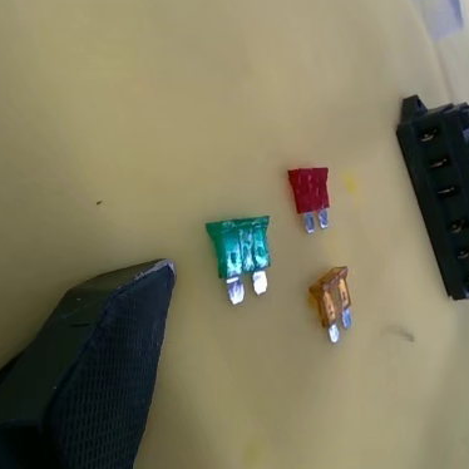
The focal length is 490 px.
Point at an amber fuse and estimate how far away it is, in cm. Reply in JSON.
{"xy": [329, 296], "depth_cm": 14.2}
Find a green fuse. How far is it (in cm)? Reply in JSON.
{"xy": [238, 248], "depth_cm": 11.5}
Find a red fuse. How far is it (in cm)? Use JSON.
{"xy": [307, 188], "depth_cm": 14.7}
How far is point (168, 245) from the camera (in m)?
0.100
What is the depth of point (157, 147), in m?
0.103
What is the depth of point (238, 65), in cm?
13.6
